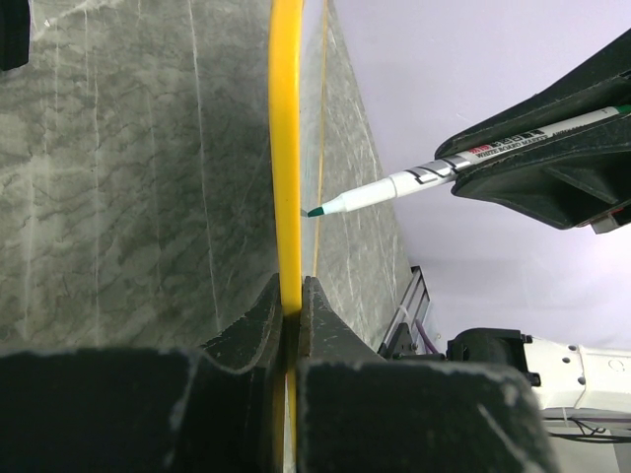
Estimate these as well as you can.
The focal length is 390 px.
<question>Q: distance between the spot at pixel (184, 19) and the spot at pixel (551, 366) (cm)? No need to be exact.</question>
<answer>45cm</answer>
<question>depth of the spot at pixel (34, 386)
(in cm) No need to be exact.</question>
<answer>3cm</answer>
<question>Which is the more faraway one, the spot at pixel (551, 366) or the spot at pixel (77, 265)?</question>
<answer>the spot at pixel (551, 366)</answer>
<question>How much farther away does the spot at pixel (577, 389) sit than the spot at pixel (184, 19) (cm)? No need to be exact.</question>
<answer>9cm</answer>
<question>Give me the range from the camera to the spot at pixel (285, 260). (in cm) No need to be exact.</question>
<answer>10cm</answer>
